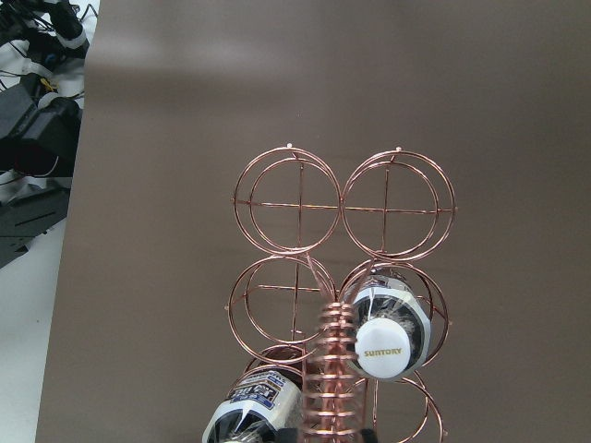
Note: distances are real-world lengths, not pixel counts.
the spot at pixel x=532, y=64 to the spot at pixel x=562, y=151 straight line - 4.6 inches
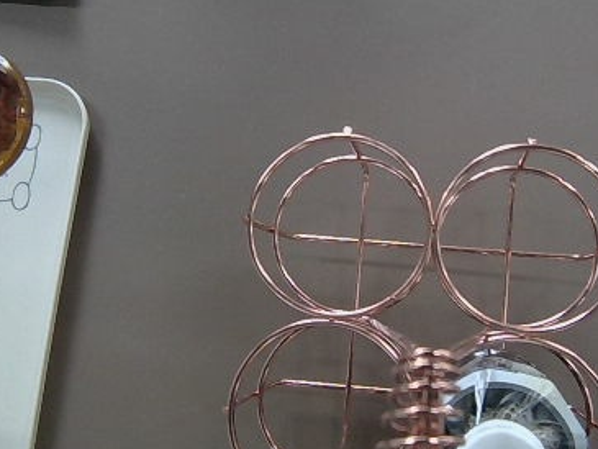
the spot at pixel x=469, y=112 to the spot at pixel x=328, y=249 straight line - 5.1 inches
